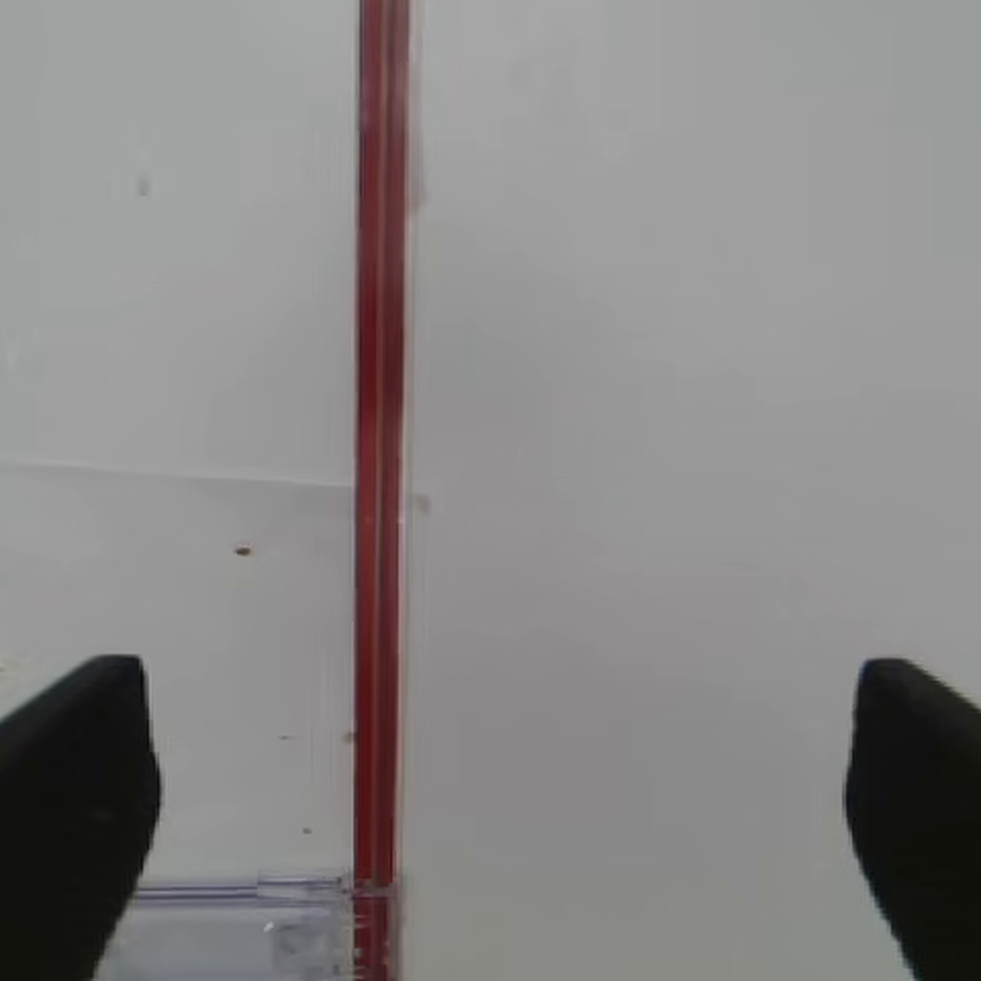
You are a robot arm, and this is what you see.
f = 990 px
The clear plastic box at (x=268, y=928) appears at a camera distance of 26.3cm.
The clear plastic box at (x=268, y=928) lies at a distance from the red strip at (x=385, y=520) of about 11.7cm.
